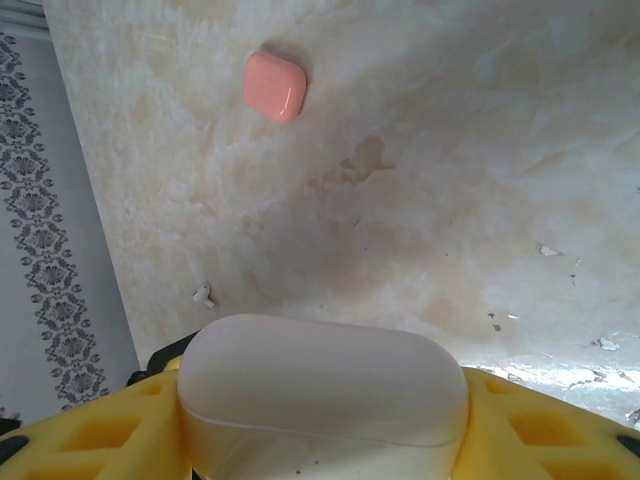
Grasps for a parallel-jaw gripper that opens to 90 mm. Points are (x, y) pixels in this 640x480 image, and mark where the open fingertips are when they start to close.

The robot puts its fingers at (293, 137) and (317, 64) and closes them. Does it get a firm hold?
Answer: No

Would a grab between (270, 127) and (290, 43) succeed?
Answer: Yes

